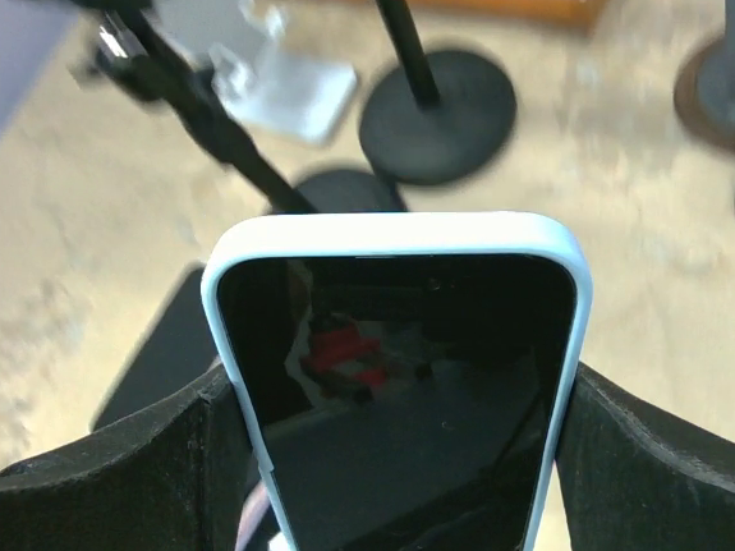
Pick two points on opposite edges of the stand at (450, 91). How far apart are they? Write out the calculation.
Physical span ~ 10.1 cm
Edge pixels: (376, 85), (515, 98)
Span in the image = sqrt((515 - 376)**2 + (98 - 85)**2) = 140 px
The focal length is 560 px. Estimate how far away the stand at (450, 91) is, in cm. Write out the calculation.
Depth = focal length * physical span / span in the image = 560 * 10.1 / 140 = 40.4 cm
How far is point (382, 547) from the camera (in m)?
0.165
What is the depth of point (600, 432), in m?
0.104
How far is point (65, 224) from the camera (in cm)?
48.3
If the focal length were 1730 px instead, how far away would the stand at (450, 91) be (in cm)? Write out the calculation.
Depth = focal length * physical span / span in the image = 1730 * 10.1 / 140 = 124.8 cm
